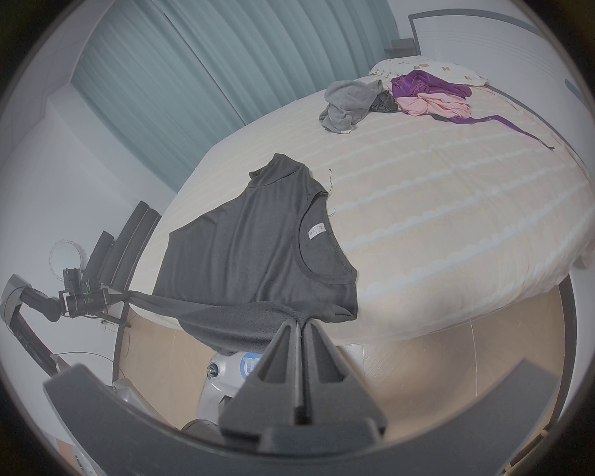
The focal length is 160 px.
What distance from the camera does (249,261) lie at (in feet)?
0.988

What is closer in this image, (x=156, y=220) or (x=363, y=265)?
(x=363, y=265)

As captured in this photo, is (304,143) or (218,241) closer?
(218,241)

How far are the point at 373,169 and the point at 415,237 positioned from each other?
6.86 inches

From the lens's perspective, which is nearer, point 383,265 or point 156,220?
point 383,265

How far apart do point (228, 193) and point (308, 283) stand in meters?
0.439

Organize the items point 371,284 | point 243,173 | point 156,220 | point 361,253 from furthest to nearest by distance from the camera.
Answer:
point 156,220 → point 243,173 → point 361,253 → point 371,284

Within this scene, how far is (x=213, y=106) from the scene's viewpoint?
122.6 cm

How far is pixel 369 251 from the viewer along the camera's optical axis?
0.220 meters

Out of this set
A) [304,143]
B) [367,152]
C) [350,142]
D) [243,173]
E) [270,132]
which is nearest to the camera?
[367,152]

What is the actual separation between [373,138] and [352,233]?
0.299 meters

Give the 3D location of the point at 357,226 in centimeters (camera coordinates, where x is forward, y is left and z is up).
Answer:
(25.2, -9.7, 2.0)

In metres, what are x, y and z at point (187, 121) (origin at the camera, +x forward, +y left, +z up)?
(1.323, 1.218, 1.293)

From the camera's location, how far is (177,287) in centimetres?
36.2

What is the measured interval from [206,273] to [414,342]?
668 millimetres

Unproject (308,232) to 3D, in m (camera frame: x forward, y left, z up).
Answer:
(0.282, -0.019, 0.010)

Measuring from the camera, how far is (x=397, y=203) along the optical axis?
239 millimetres

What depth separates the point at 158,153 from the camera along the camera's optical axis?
1.583m

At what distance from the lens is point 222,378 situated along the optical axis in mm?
344

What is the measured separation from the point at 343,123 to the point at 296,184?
247mm

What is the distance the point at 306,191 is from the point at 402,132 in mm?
307

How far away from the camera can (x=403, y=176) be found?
258 millimetres

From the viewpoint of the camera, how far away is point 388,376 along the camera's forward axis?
390 mm
